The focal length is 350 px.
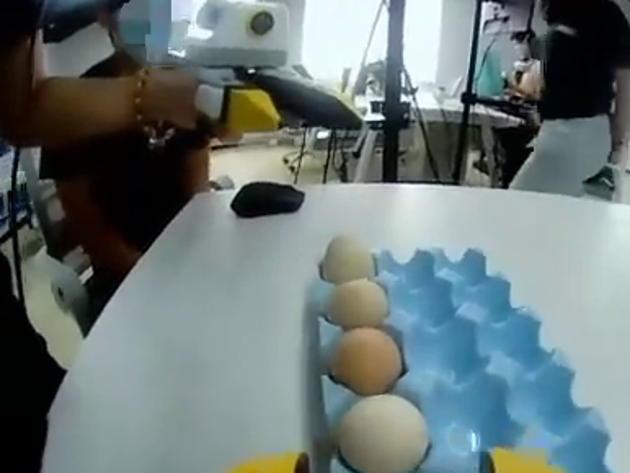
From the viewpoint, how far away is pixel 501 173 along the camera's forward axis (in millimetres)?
1821

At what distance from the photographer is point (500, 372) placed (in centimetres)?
14.9

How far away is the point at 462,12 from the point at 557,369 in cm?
473.8

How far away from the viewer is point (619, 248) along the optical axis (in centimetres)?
33.7

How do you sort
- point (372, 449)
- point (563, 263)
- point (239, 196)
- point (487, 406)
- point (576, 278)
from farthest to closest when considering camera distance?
point (239, 196) → point (563, 263) → point (576, 278) → point (487, 406) → point (372, 449)

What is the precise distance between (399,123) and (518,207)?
329mm

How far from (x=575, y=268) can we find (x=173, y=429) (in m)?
0.407

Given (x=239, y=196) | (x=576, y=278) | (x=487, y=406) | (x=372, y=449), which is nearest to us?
(x=372, y=449)

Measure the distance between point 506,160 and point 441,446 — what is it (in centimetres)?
205.5

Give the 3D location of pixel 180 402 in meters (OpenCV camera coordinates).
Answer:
(-0.094, 0.101, 0.194)

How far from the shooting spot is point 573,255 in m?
0.324

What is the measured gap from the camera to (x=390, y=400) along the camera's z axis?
132 millimetres

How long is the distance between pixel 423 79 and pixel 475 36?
2.719 meters

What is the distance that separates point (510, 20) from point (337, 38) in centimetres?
302.6

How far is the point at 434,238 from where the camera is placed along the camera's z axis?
1.194 ft

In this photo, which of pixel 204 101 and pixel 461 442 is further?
pixel 204 101

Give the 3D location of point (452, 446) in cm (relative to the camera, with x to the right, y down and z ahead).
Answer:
(5.9, 9.4, 12.4)

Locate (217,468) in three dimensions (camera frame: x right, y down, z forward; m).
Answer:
(-0.061, 0.120, 0.151)

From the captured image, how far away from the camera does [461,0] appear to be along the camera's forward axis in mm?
3381

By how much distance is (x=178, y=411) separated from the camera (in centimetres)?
18.6

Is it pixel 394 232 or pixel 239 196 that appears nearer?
pixel 394 232

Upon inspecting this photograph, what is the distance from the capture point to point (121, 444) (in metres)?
0.163

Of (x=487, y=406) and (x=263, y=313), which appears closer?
(x=487, y=406)
